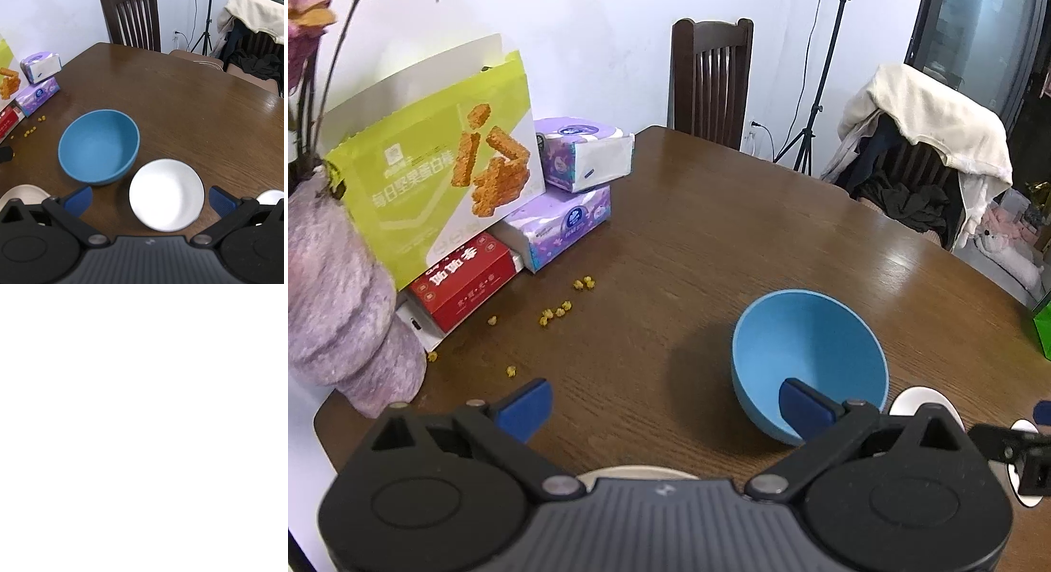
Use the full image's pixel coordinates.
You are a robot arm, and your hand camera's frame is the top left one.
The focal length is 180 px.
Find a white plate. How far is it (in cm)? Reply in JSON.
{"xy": [166, 195], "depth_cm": 31.2}
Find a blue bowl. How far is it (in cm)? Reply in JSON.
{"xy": [99, 146], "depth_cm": 37.0}
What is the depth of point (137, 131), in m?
0.312
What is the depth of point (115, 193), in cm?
32.7
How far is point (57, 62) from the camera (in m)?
0.432
